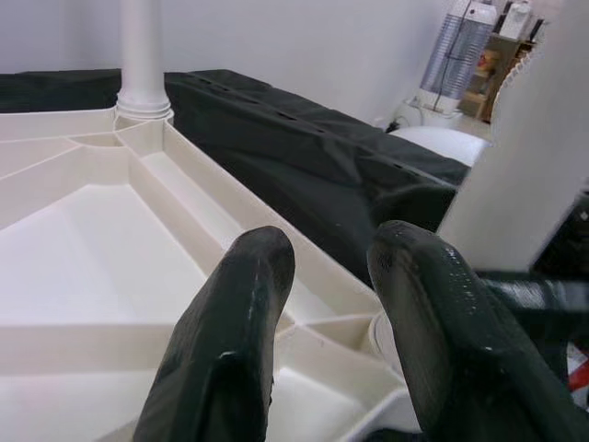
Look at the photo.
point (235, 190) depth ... 28.4 centimeters
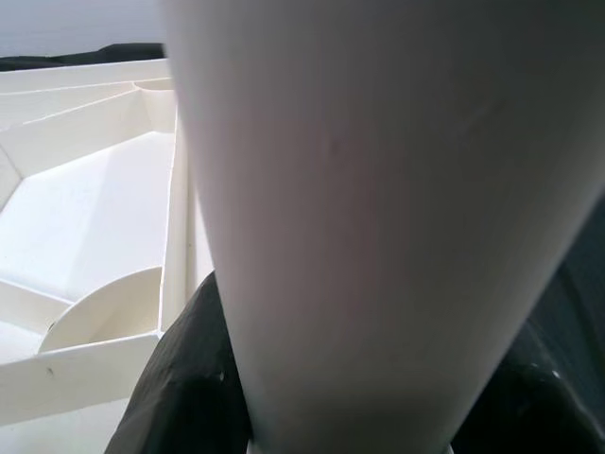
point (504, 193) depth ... 4.7 centimeters
